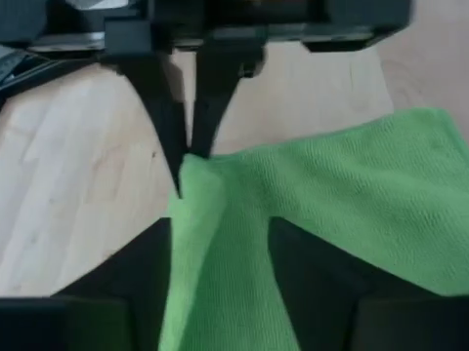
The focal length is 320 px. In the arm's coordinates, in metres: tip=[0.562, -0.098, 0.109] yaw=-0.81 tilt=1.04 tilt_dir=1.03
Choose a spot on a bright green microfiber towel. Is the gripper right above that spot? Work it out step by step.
Bright green microfiber towel: pixel (337, 214)
Spot straight below the gripper: (284, 304)
Offset right in the image ~ 0.042 m
Offset up in the image ~ 0.048 m
Image right, in the arm's axes = (cos(yaw), sin(yaw)) = (cos(-0.81), sin(-0.81)) = (0.689, -0.724)
Image up, in the arm's axes = (-sin(yaw), cos(yaw)) = (0.724, 0.689)
Move = offset right * image right + offset up * image up = 0.042 * (0.689, -0.724) + 0.048 * (0.724, 0.689) = (0.064, 0.003) m
Goal = tip + move = (0.562, -0.098) + (0.064, 0.003) = (0.626, -0.095) m
Distance to move = sqrt(0.064**2 + 0.003**2) = 0.064 m
Lined up (within 0.02 m)? 0.064 >= 0.02, so no
